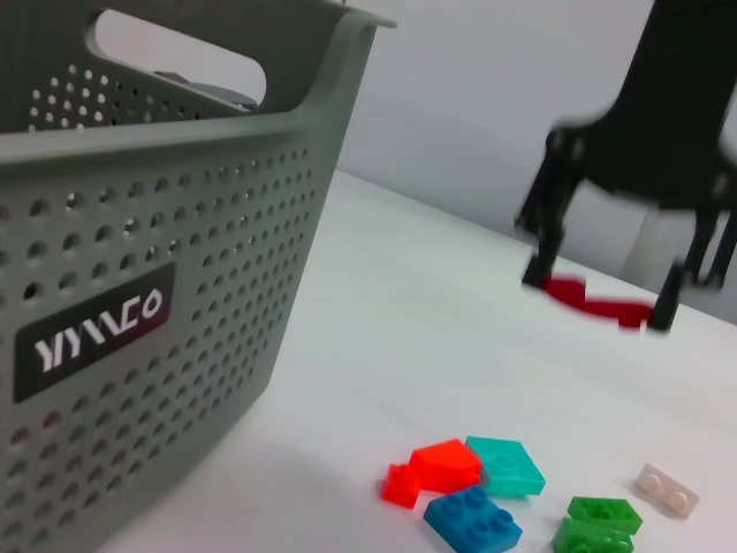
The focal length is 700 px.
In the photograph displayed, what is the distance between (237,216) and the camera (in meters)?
0.237

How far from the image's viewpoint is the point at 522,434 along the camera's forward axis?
0.407m

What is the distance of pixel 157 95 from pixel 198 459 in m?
0.202

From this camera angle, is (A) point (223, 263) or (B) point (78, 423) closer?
(B) point (78, 423)

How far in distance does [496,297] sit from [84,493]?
17.38 inches

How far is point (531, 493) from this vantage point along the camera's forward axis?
34.9 cm

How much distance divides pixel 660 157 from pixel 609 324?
38.6 centimetres

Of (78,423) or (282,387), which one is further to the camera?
(282,387)

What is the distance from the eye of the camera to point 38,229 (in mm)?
155

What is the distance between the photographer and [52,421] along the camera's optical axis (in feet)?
0.609

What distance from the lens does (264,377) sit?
0.342 metres

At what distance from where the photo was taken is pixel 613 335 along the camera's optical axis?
1.956 feet

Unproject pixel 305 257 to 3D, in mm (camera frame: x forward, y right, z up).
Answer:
(331, -26, 11)

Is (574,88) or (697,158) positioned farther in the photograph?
(574,88)

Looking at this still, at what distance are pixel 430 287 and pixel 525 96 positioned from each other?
315mm

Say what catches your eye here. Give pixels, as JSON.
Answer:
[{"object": "red block", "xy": [593, 302]}]

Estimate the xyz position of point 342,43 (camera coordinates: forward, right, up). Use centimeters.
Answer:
(25.2, -0.7, 8.5)

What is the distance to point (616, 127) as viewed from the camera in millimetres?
261
